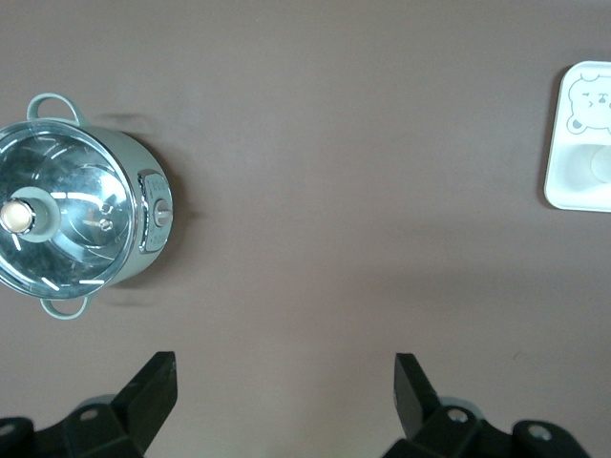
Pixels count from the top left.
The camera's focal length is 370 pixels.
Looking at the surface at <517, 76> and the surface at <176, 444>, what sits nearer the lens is the surface at <517, 76>.
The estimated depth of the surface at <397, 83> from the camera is 0.574 metres.
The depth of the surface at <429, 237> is 0.606 metres.
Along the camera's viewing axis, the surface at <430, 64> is 0.568 metres out.
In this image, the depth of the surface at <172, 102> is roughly 0.594 metres.
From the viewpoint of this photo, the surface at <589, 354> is 0.620 metres away.
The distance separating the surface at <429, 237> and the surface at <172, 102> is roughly 0.470 metres.
